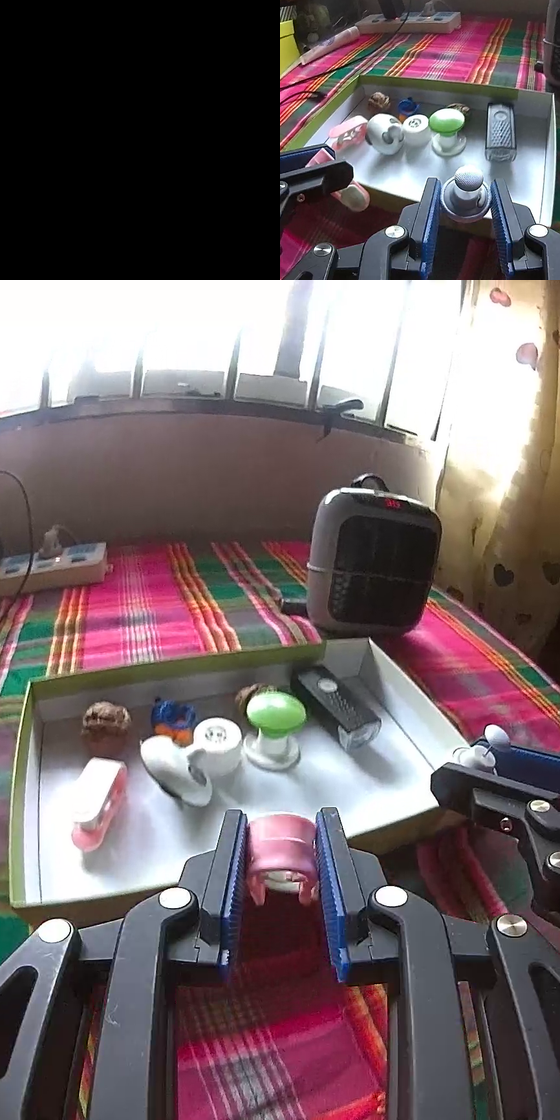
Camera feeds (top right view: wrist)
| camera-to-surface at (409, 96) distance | 11.4 in. |
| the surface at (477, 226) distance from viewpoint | 6.1 in. |
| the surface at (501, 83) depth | 11.6 in. |
